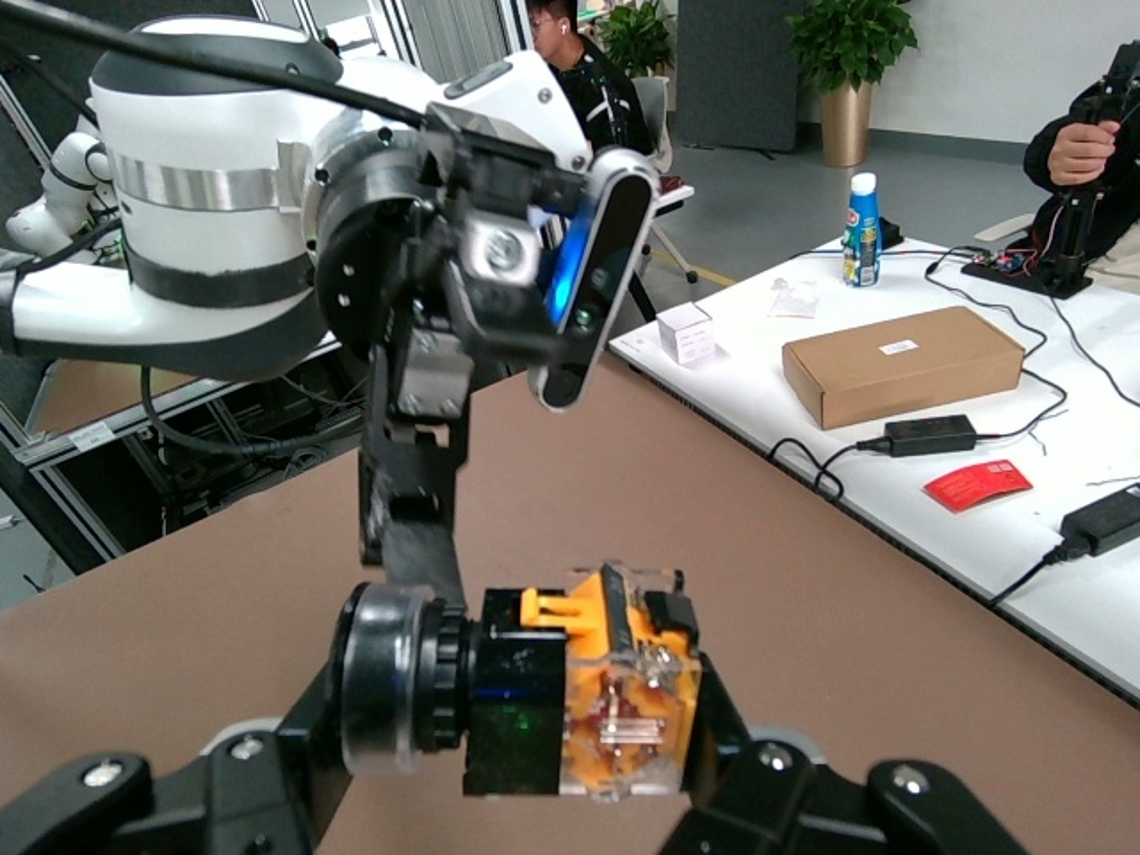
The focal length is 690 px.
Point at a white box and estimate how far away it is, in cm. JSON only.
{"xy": [683, 325], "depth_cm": 126.7}
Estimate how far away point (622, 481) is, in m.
1.038
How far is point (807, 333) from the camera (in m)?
1.273
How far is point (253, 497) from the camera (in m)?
1.221
